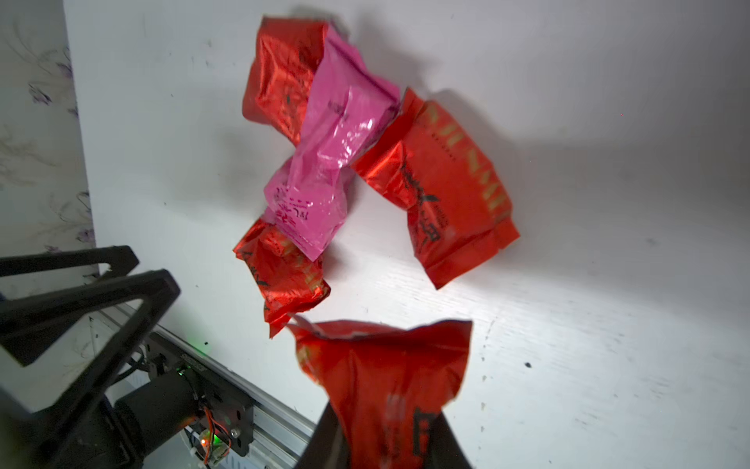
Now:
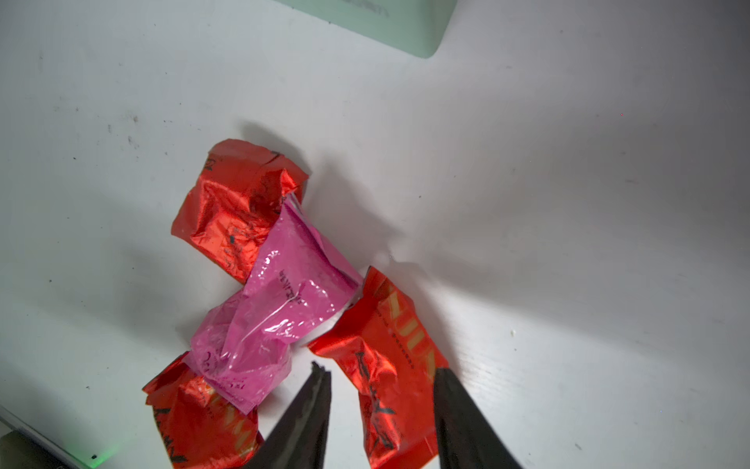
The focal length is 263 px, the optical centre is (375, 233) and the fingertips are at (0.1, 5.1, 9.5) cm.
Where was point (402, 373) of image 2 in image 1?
[442, 165]
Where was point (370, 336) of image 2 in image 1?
[410, 140]
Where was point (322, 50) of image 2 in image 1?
out of view
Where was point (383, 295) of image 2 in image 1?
[422, 111]
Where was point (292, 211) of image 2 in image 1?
[332, 42]
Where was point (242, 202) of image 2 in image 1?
[293, 54]
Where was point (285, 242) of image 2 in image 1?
[328, 67]
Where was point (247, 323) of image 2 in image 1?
[305, 155]
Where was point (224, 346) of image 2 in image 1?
[288, 180]
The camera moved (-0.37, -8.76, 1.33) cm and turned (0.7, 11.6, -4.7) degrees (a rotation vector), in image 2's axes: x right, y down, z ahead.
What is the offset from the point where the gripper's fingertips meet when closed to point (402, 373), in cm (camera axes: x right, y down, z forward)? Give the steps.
Match in image 1: (442, 165)
Lens distortion: small
Corrected for the turn = (442, 165) rotated by (-0.7, -11.6, 4.7) degrees = (392, 174)
Shift in y = 174 - 373 = -199 px
Pixels from centre = 174 - 233 = -59 px
Depth = (focal length · move down - pixels from centre · move ahead) / shift = (263 · (-8.76) - (-59) · 1.33) / (-199) = (-2303.88 - (-78.47)) / (-199) = -2225.41 / (-199) = 11.2 cm
Right of the camera ≈ 1.1 cm
Down from the camera ≈ 5.6 cm
Offset = (right, down, depth) - fingertips = (1.1, 5.6, 11.2) - (0.1, 5.1, 9.5) = (1.0, 0.5, 1.7) cm
Would closing now pinch that exact spot? maybe
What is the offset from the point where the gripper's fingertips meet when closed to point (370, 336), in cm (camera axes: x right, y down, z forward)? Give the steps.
Match in image 1: (410, 140)
Lens distortion: small
Corrected for the turn = (410, 140) rotated by (-0.7, -11.6, 4.7) degrees = (364, 145)
Shift in y = 145 - 336 = -191 px
Pixels from centre = 145 - 233 = -88 px
Depth = (focal length · move down - pixels from centre · move ahead) / shift = (263 · (-8.76) - (-88) · 1.33) / (-191) = (-2303.88 - (-117.04)) / (-191) = -2186.84 / (-191) = 11.4 cm
Right of the camera ≈ -0.2 cm
Down from the camera ≈ 4.2 cm
Offset = (right, down, depth) - fingertips = (-0.2, 4.2, 11.4) - (0.1, 5.1, 9.5) = (-0.3, -0.9, 1.9) cm
Would closing now pinch that exact spot? no
